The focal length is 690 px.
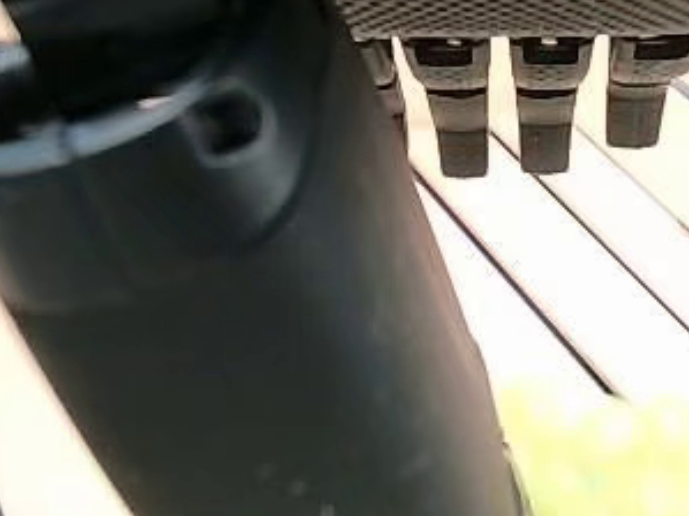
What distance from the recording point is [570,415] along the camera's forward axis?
0.236m

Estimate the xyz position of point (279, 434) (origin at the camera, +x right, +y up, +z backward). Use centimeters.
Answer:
(-0.6, -1.6, -6.7)

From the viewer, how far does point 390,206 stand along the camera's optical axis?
6.4cm

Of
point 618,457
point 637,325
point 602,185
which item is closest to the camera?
point 618,457

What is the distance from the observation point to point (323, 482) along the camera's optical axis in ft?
0.233

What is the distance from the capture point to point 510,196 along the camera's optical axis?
0.358 meters

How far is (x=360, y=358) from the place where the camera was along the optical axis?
0.065 meters

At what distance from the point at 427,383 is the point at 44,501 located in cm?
19.2

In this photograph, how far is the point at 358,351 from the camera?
0.212 ft

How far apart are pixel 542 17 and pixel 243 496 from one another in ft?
0.200

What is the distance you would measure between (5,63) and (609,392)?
276 millimetres

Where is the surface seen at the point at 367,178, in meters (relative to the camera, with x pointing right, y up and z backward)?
(0.002, 0.007, -0.061)

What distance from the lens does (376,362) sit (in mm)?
66

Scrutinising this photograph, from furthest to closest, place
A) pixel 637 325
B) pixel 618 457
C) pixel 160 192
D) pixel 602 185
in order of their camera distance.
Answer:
1. pixel 602 185
2. pixel 637 325
3. pixel 618 457
4. pixel 160 192

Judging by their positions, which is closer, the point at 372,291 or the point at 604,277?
the point at 372,291

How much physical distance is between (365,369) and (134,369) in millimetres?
19

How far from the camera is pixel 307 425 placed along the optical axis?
0.067 metres

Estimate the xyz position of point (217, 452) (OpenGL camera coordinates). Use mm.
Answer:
(-11, -18, -68)

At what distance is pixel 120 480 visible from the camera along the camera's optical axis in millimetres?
71

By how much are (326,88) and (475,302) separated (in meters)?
0.264

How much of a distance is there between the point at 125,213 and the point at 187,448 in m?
0.024

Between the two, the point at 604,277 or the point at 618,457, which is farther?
the point at 604,277

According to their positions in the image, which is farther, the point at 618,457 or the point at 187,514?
the point at 618,457
